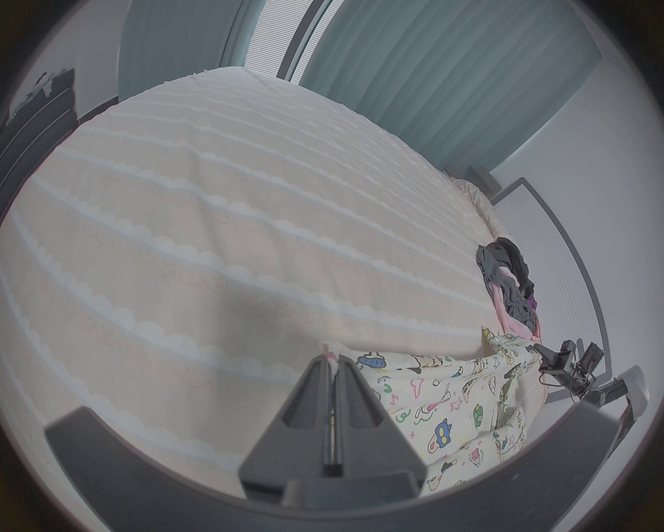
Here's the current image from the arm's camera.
(1) how far away is pixel x=444, y=142 from the camera in this shot
In cm, please. Round it. Leave out the unit.
Solution: 108
(2) How far from the camera would you say pixel x=384, y=227 is? In cm, please. Round it. Leave out the unit.
Solution: 30
(3) distance pixel x=343, y=142 and pixel x=284, y=378
In cm, please. Round it. Leave out the unit.
Solution: 52
(4) Depth comparison between pixel x=343, y=142 and pixel x=362, y=259: which is farther?
Solution: pixel x=343, y=142
(5) I need to know which of pixel x=412, y=236 and pixel x=284, y=378 is farther from the camera.
Solution: pixel x=412, y=236
(6) What is the depth value of pixel x=445, y=135? In cm, please. Round it. Leave out the unit.
Solution: 103
(7) What is the Euclidean distance between pixel x=444, y=142 and pixel x=362, y=259? In cm, please. Round it. Leave out the unit.
Solution: 153
(8) I'm wondering how far pixel x=384, y=227 is from pixel x=412, y=236. In cm, please. Round it. Leave out the unit.
Solution: 8
